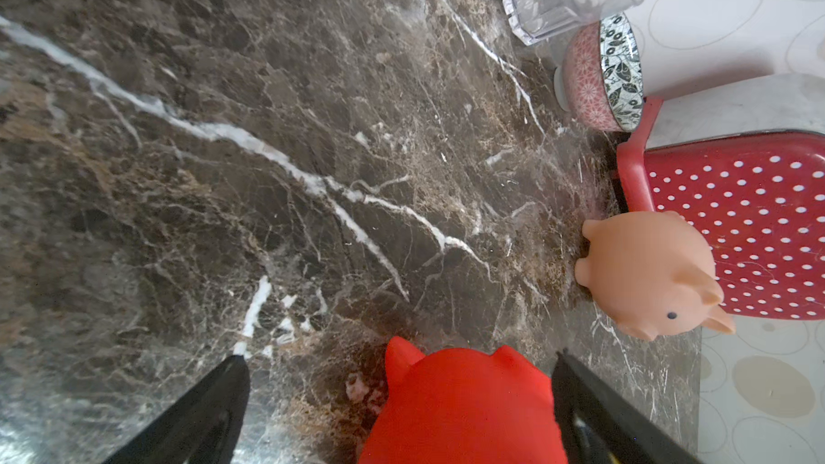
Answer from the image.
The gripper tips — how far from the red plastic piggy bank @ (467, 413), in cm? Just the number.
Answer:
5.1
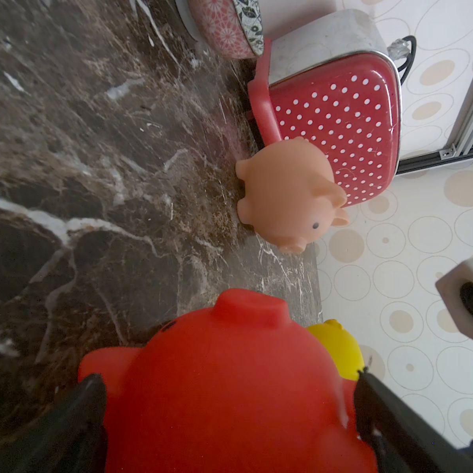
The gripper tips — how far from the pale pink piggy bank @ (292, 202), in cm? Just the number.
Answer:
20.1
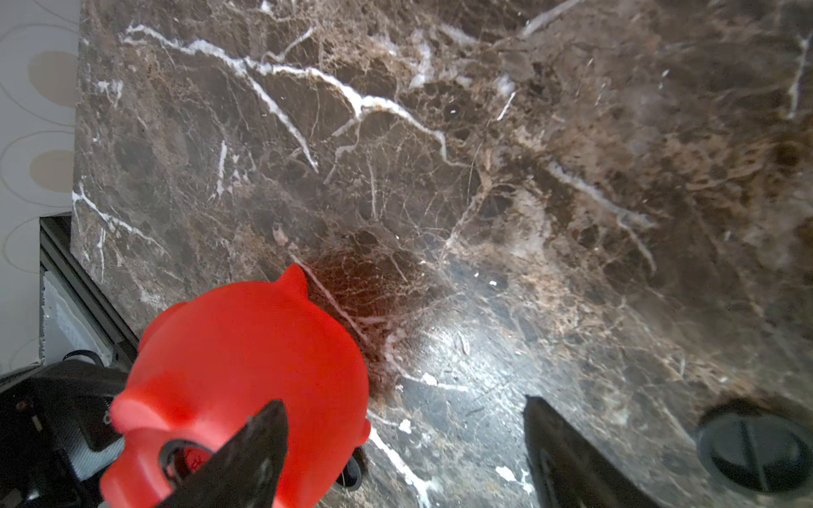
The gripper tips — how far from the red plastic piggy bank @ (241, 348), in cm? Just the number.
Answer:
8.0
